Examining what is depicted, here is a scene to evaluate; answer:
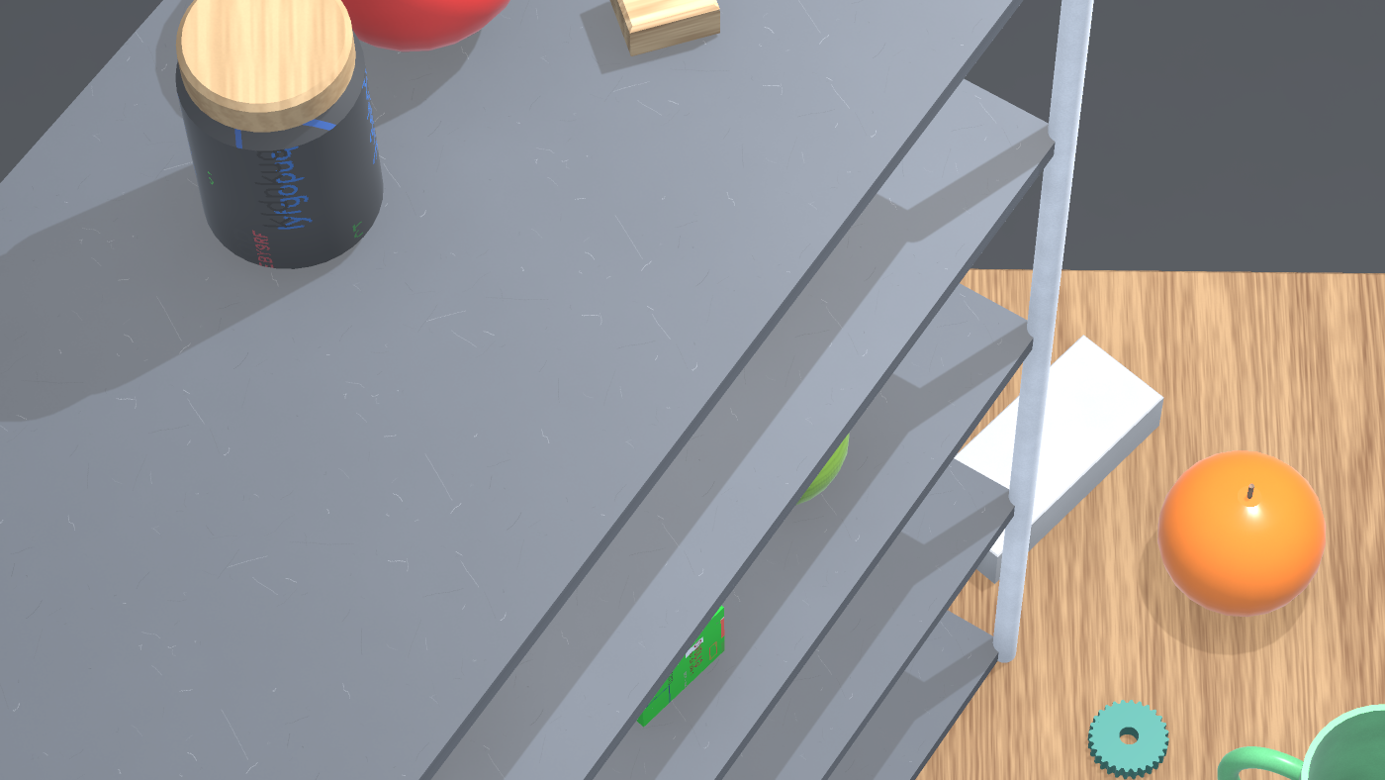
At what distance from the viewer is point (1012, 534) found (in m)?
1.802

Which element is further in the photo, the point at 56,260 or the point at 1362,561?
the point at 1362,561

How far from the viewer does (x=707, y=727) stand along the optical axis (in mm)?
1568

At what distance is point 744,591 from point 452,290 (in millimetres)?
308

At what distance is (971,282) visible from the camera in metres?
2.021

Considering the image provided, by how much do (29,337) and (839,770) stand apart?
2.142 ft

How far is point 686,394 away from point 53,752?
23.4 centimetres

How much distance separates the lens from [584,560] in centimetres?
127.8

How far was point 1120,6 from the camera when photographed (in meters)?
3.041

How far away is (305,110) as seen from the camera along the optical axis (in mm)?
1258

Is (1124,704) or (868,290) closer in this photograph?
(868,290)

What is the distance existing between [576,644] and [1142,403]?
592 millimetres

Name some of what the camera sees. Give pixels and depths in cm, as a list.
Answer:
- jar (279, 128): 126.1 cm

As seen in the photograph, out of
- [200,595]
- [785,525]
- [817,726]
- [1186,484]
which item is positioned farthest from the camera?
[1186,484]

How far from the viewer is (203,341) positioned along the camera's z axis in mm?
1321

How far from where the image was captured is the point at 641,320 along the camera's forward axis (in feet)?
4.339

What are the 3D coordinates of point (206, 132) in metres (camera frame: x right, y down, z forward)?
(-0.154, -0.082, 1.271)

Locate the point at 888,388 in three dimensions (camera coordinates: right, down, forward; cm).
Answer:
(8.1, -0.1, 164.4)
